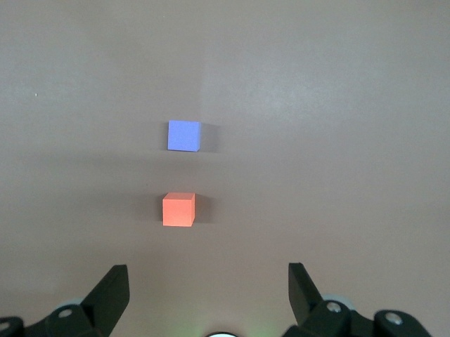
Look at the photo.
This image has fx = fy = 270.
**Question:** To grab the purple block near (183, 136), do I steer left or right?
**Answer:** Left, that's it.

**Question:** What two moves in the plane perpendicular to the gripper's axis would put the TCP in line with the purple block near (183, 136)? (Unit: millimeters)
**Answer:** Move the gripper 72 mm to the left and 81 mm up.

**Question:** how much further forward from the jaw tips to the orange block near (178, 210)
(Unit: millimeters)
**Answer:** That'd be 412 mm.

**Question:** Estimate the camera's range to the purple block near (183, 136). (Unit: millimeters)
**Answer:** I'd estimate 552 mm.

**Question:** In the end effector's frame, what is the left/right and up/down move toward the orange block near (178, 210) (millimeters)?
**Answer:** In the end effector's frame, pointing the fingers straight at the orange block near (178, 210) calls for a shift of 89 mm to the left and 75 mm down.

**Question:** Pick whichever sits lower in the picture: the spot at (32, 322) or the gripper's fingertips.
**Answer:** In the picture, the spot at (32, 322) appears lower than the gripper's fingertips.

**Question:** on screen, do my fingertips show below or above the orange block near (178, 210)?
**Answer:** In the photo, the fingertips are below the orange block near (178, 210).

